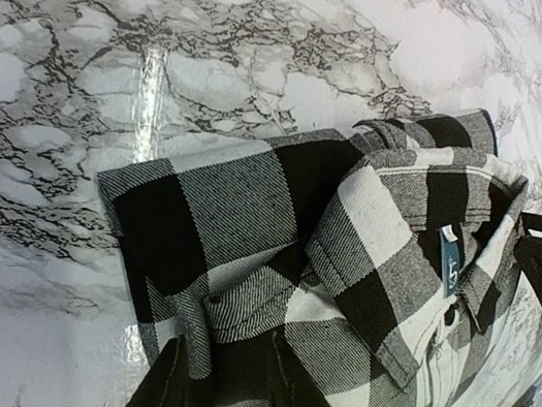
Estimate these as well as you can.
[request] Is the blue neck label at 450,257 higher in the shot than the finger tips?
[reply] yes
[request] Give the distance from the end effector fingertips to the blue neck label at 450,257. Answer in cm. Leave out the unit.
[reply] 12.1
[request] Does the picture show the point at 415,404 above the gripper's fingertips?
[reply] no
